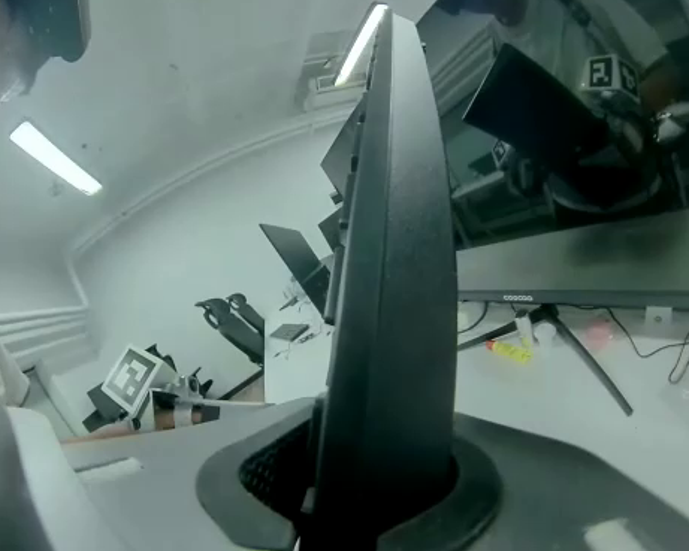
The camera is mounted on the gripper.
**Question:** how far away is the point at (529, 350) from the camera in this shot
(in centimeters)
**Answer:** Around 28.3 centimeters.

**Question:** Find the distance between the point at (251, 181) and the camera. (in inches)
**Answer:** Looks like 119.9 inches.

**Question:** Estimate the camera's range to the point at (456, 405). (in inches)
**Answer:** About 11.3 inches from the camera.

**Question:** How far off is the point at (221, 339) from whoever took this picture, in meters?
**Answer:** Maybe 2.770 meters.

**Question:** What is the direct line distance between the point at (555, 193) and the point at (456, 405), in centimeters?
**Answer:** Approximately 30.5 centimeters.

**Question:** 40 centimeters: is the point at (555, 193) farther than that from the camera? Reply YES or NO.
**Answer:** NO.

